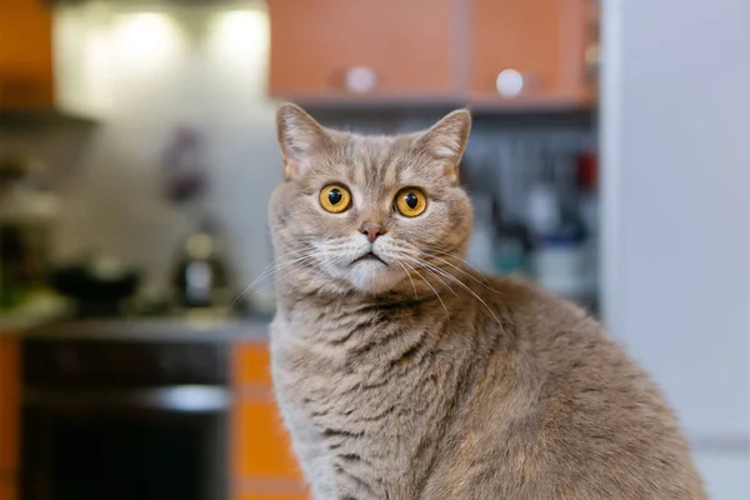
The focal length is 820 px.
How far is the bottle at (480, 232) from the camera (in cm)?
246.7
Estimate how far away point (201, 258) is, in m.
2.557
